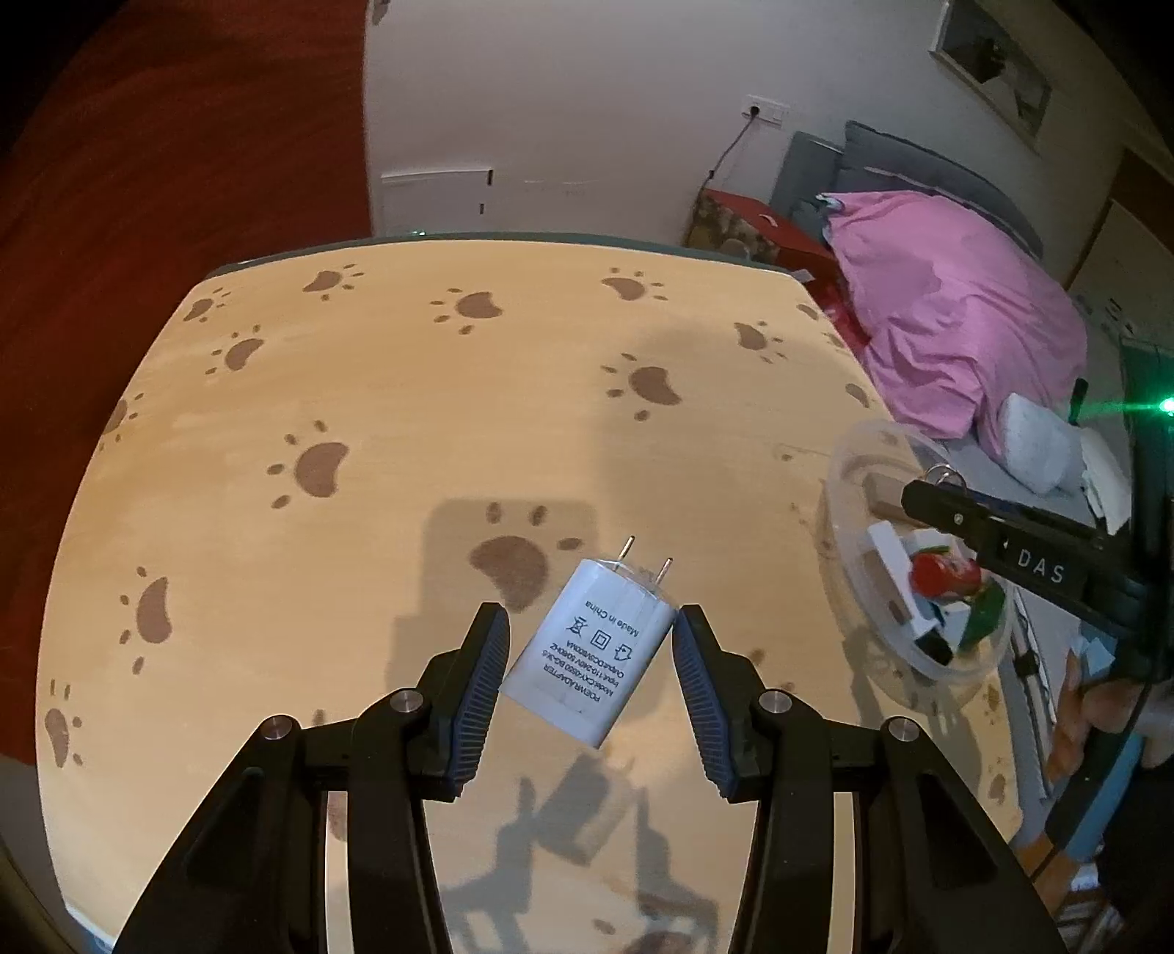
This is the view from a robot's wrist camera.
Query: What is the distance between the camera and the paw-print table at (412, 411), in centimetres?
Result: Approximately 28.8 centimetres.
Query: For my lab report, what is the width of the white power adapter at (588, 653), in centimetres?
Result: About 2.9 centimetres.
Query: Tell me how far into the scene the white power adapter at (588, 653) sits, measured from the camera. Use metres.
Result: It's 0.107 metres away.
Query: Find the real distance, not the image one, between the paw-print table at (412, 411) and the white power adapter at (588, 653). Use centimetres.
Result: Estimated: 23.7 centimetres.
